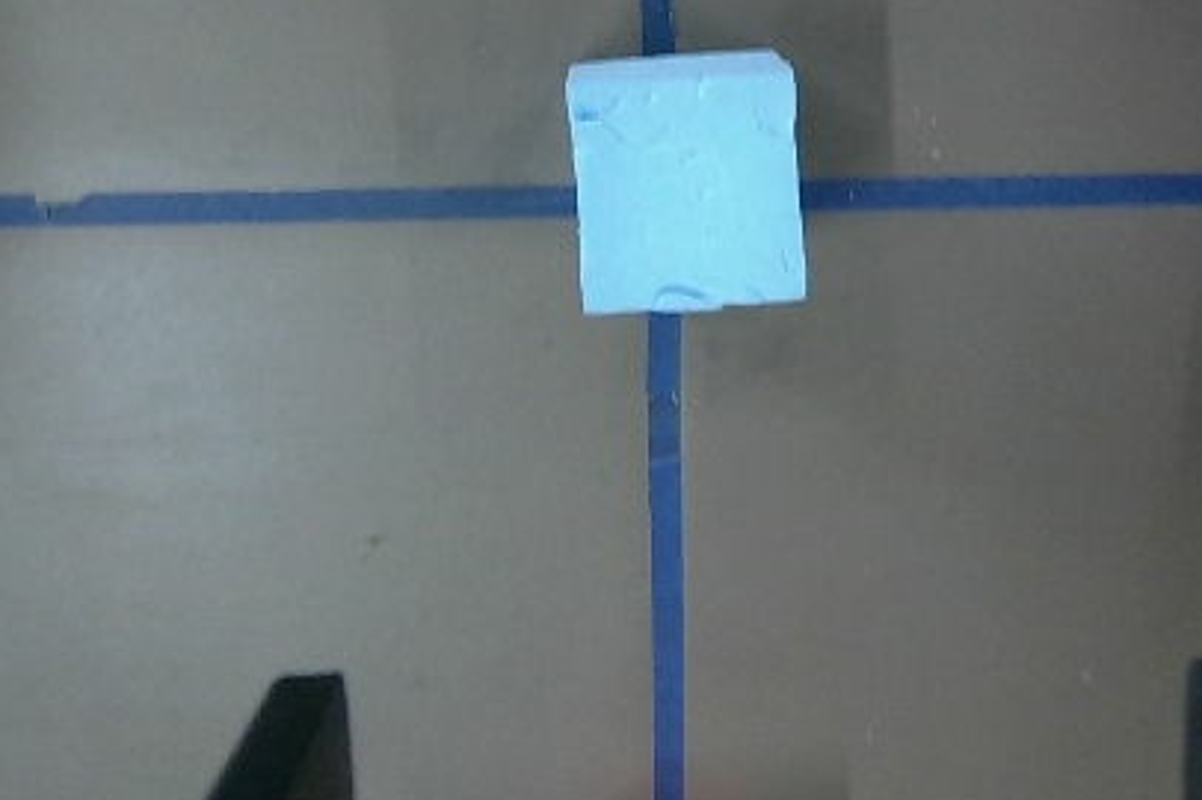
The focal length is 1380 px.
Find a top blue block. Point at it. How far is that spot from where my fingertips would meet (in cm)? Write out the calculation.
Where the fingertips would meet: at (758, 697), depth ~ 16.0 cm
Top blue block: at (682, 134), depth ~ 35.2 cm
Ahead = object depth - fingertip depth = 35.2 - 16.0 = 19.2 cm
Right of the fingertips ~ -0.5 cm
Down from the fingertips ~ -7.5 cm
Distance = sqrt(ahead**2 + right**2 + down**2) = sqrt(19.2**2 + (-0.5)**2 + (-7.5)**2) = 20.6 cm
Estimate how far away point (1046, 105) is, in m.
0.411
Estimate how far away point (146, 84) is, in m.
0.408
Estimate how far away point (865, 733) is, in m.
0.456
